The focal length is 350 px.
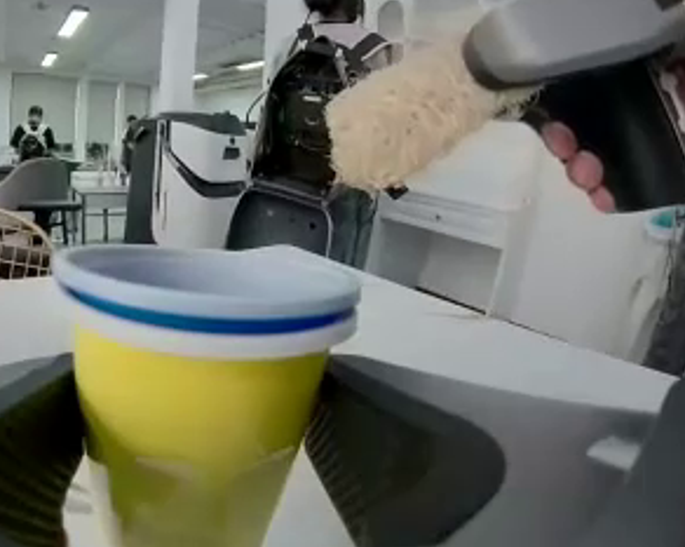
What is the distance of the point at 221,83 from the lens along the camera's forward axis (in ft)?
14.978

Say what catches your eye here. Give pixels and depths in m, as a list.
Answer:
- cup (202, 412): 0.062 m

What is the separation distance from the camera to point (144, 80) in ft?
12.320

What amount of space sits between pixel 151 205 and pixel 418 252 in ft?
5.525

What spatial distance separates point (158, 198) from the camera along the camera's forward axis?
1.841 meters

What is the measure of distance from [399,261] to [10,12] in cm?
481.0

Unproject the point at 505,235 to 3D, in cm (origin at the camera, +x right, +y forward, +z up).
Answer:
(73.3, 167.5, 14.2)

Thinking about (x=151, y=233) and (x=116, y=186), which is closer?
(x=151, y=233)

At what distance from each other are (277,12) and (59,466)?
11.363ft

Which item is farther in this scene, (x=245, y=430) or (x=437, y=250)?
(x=437, y=250)

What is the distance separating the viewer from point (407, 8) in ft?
6.127

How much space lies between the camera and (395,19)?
194.6 centimetres

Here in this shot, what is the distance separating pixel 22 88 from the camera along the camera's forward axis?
120.49 inches

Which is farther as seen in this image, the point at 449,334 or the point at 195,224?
the point at 195,224

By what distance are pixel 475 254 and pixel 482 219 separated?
0.528 metres

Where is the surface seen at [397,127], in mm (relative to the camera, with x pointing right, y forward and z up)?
(20, 117, 47)

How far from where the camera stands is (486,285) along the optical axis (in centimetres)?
218.8

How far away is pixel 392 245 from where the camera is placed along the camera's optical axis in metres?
2.192
